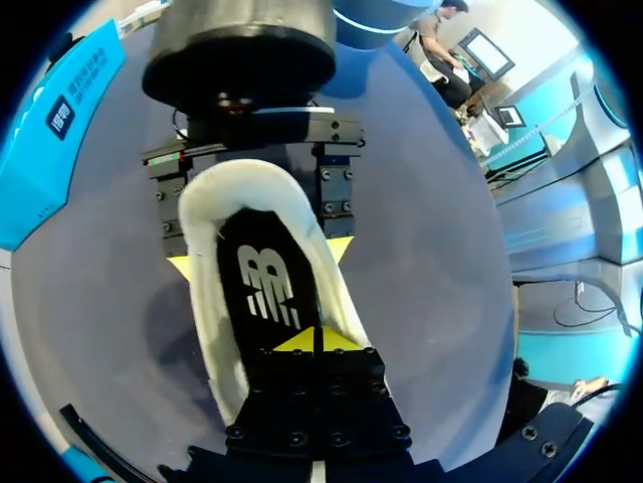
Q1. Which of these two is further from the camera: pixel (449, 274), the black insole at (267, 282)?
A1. Pixel (449, 274)

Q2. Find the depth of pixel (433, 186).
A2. Approx. 23.4 cm

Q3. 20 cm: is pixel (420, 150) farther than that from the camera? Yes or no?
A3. Yes

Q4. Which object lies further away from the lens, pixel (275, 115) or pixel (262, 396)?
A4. Pixel (275, 115)

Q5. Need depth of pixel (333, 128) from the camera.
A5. Approx. 10.2 cm

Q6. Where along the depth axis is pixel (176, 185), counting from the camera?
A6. Approx. 10.2 cm

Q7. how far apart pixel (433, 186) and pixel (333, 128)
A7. Approx. 19.0 cm

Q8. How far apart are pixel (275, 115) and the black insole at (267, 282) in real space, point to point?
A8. Approx. 9.6 cm

